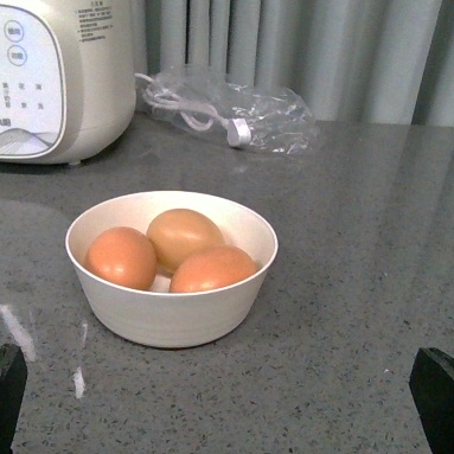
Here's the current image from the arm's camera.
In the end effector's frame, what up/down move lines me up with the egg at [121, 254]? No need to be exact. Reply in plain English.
You'd move 65 millimetres down.
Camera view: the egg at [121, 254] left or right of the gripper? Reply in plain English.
That's left.
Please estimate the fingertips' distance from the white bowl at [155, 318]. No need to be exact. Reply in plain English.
Something like 136 millimetres.
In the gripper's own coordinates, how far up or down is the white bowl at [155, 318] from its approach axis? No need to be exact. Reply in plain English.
Move 76 millimetres down.
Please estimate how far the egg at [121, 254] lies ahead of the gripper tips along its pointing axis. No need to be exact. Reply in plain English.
Around 156 millimetres forward.
